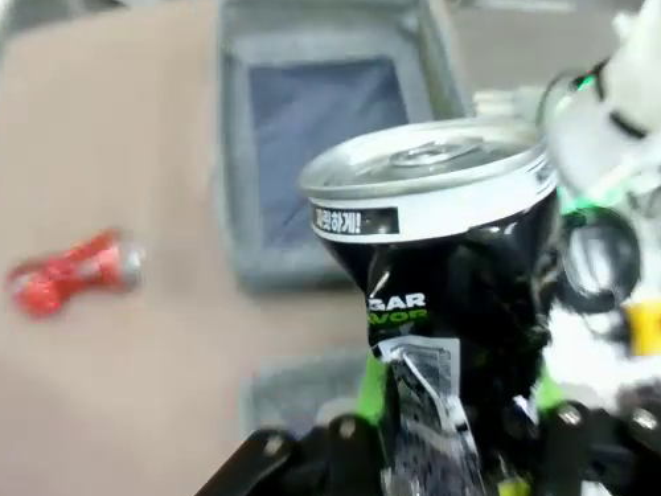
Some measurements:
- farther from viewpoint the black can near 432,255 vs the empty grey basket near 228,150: The empty grey basket.
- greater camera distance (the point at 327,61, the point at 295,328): The point at 327,61.
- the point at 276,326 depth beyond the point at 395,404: 30.3 cm.
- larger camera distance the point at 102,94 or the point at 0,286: The point at 102,94.
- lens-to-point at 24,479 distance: 33.1 cm.
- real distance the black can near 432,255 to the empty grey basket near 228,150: 37.2 cm.
